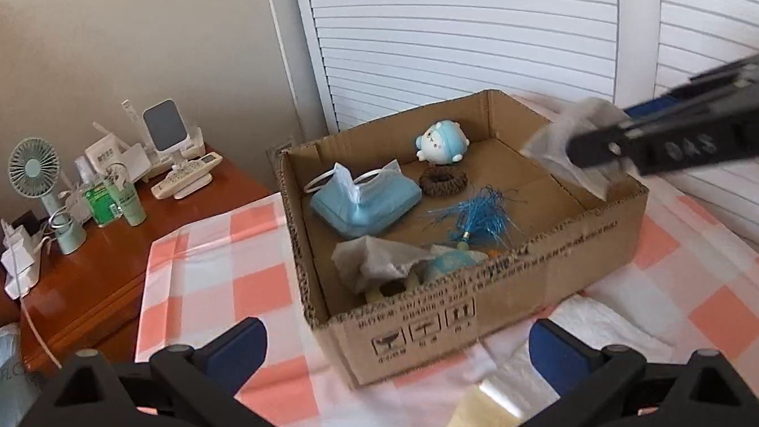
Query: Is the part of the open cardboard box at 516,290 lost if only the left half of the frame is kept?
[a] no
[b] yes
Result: b
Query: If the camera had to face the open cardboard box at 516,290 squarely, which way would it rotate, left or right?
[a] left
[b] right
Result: b
